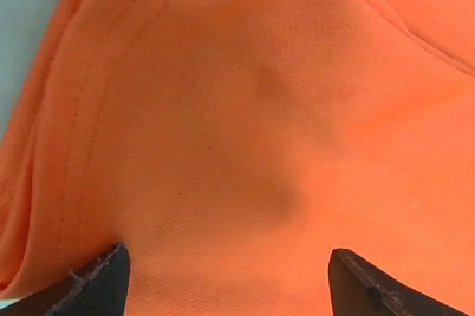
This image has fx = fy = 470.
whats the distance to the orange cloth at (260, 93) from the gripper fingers 2.1 in
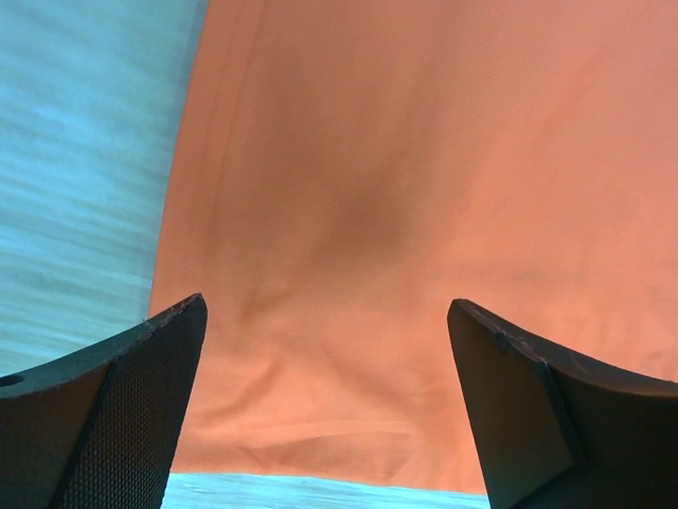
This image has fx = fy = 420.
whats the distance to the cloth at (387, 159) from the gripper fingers 2.5 in
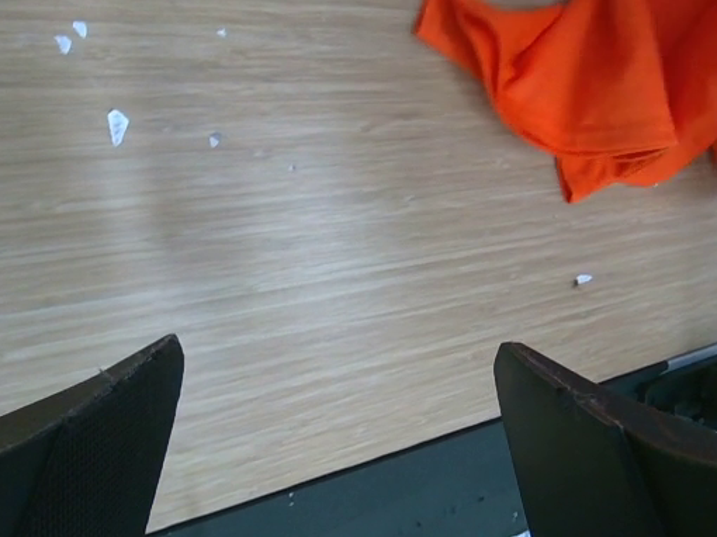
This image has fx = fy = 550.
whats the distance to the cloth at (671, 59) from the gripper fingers 14.5 in
